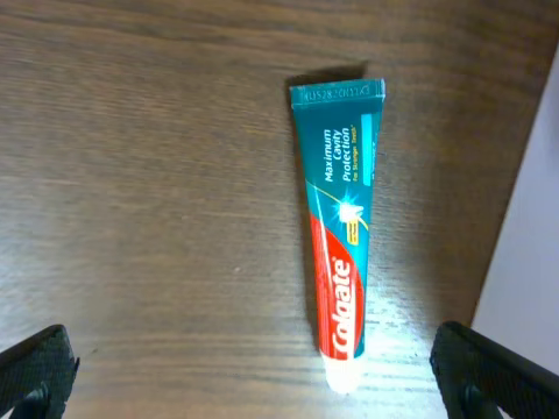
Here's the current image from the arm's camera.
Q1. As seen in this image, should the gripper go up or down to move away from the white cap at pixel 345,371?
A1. Up.

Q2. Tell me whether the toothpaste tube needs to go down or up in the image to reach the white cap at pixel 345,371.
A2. Down.

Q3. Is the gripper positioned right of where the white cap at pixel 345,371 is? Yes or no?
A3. No.

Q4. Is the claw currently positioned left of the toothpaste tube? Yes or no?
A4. Yes.

